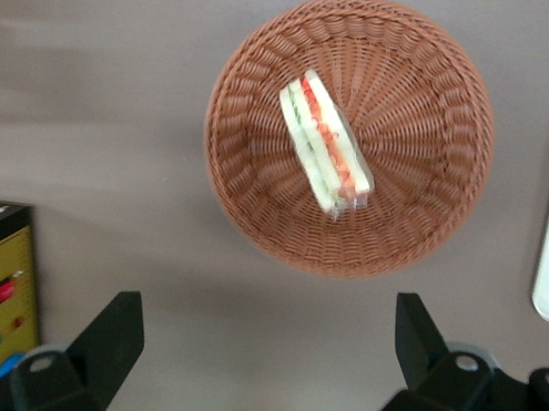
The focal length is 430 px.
Prompt: Tell me the width of the basket at column 434, row 111 in the real world. In inches, please. Answer in JSON.
Response: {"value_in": 11.4}

Prompt: What's the range from the camera to the basket at column 434, row 111 in inches? Answer in JSON.
Response: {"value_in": 18.4}

Prompt: How far away does the sandwich at column 326, row 144 sit from the point where this was shot in inches? Answer in JSON.
Response: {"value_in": 15.6}

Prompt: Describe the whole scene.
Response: A round, reddish-brown woven basket sits on a plain grey surface with a wrapped sandwich inside it. Two black gripper fingers reach in from the bottom of the view. Part of a yellow and black object shows at the left edge, and a bit of something white shows at the right.

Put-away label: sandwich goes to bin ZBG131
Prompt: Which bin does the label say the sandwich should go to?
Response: Bin ZBG131

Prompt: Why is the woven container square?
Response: It isn't square; the woven container is round.

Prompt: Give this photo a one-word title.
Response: Lunch

